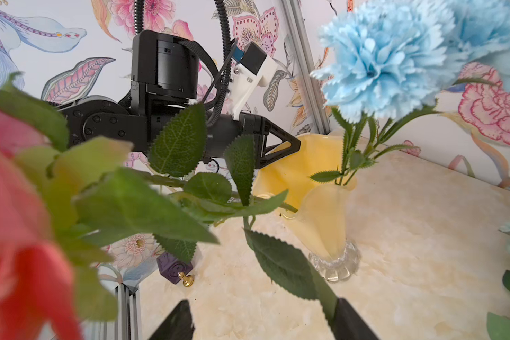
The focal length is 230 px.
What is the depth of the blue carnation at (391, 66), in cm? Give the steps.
Actual size ≈ 6.2 cm
Edge pixels: (364, 3), (411, 110)
Size in pixels = √((411 - 364)² + (110 - 3)²) = 117 px
Distance from the camera = focal length · actual size / size in pixels = 230 · 6.2 / 117 = 12.2 cm
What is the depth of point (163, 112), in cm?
25.7
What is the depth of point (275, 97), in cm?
64.7
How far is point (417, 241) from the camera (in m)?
0.41
